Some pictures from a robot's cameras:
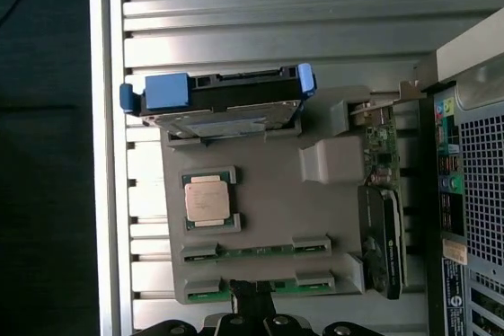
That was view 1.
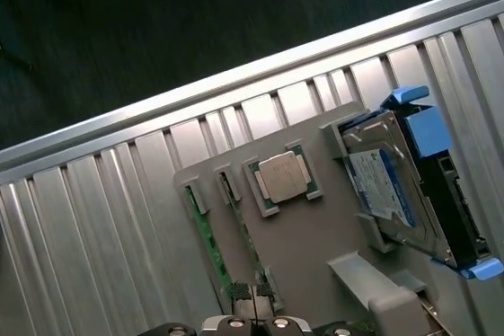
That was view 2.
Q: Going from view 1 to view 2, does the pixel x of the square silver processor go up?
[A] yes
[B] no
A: A
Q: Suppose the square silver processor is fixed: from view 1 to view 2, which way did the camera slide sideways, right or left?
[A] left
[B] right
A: A
